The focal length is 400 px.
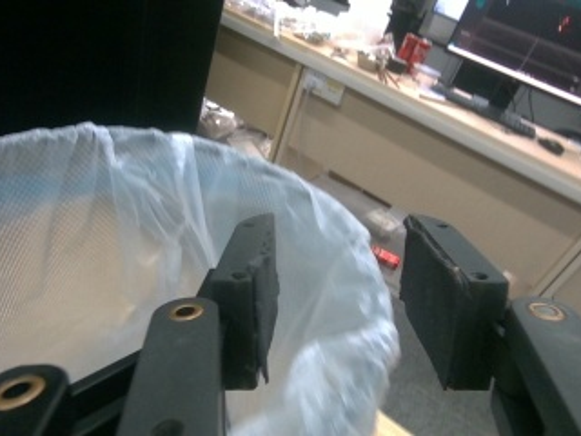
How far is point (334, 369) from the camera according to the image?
0.169m

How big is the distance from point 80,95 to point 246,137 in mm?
1032

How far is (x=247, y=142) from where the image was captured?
5.844ft

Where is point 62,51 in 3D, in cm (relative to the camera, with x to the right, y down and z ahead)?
(-41.6, -30.4, 73.2)

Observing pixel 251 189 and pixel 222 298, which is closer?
pixel 222 298

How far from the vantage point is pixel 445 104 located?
1.403 meters

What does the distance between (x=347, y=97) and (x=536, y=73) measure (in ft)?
2.361

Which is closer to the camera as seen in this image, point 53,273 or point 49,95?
point 53,273

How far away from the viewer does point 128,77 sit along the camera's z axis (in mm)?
845

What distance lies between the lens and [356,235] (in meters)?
0.234

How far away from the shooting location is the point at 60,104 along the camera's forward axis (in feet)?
2.550

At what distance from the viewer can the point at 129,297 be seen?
1.072 ft

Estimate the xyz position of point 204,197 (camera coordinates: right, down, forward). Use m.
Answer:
(-0.065, -0.016, 0.300)

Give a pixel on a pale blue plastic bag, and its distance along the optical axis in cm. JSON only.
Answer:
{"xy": [102, 237], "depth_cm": 29.3}

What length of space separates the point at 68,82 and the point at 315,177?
1413mm

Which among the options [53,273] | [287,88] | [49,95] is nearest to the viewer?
[53,273]

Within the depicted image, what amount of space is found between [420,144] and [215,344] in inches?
57.03

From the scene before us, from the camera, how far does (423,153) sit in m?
1.404
